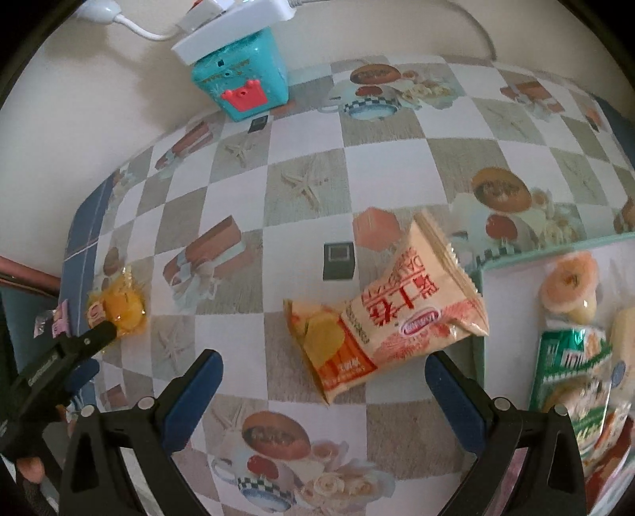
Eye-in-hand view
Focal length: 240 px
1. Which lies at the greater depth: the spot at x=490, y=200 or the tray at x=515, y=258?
spot at x=490, y=200
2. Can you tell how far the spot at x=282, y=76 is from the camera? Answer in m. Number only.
0.180
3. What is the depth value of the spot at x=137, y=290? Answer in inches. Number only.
7.5
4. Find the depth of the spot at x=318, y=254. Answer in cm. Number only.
16.1
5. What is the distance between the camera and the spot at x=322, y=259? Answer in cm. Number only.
16.0
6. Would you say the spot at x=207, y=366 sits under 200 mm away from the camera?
Yes
